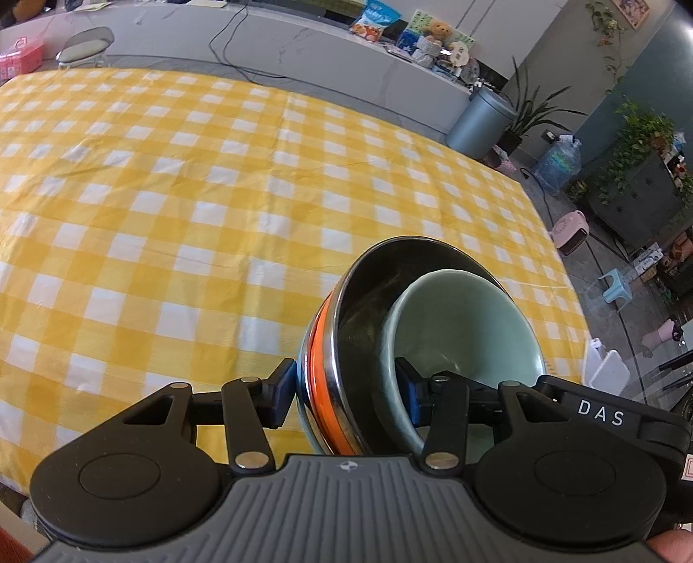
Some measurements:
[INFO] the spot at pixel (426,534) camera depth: 4 centimeters
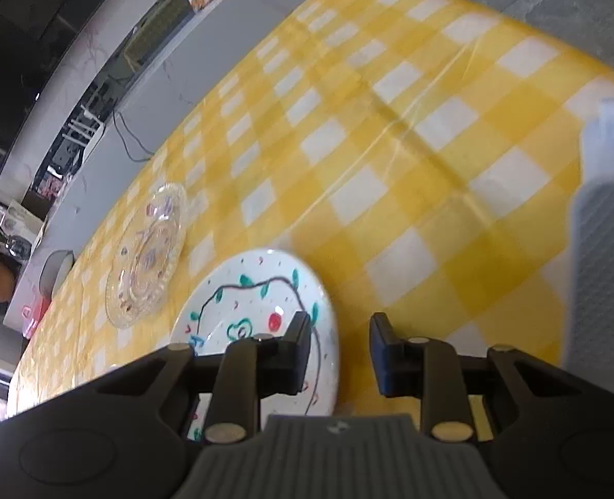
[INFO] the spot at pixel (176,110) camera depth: 155 centimeters
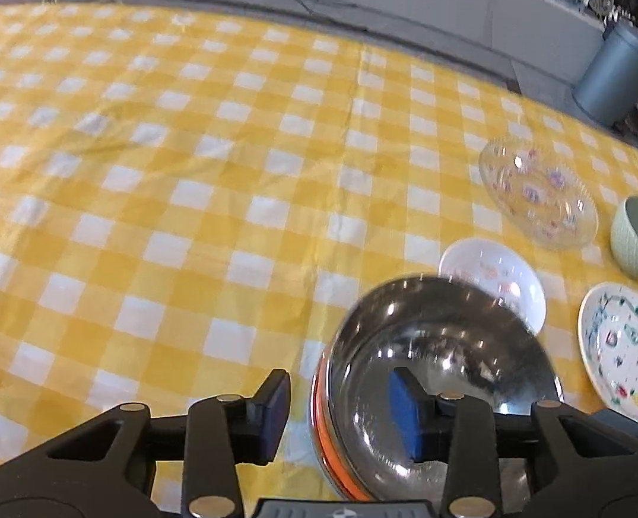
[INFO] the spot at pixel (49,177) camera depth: 32 centimeters
